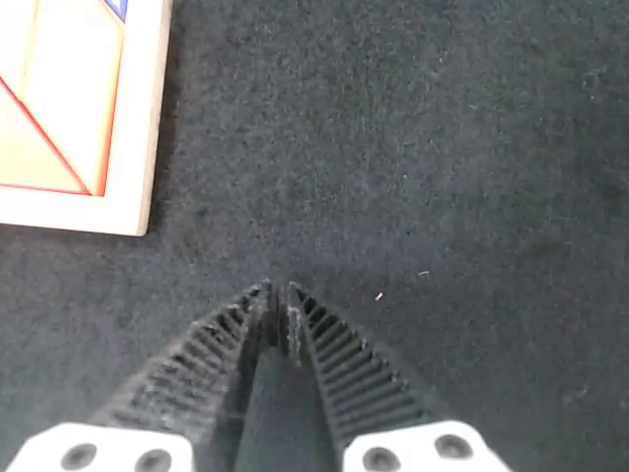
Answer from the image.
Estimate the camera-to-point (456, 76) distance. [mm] 141 mm
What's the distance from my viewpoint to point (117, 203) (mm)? 129 mm
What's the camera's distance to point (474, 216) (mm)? 138 mm
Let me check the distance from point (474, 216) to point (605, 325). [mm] 50 mm
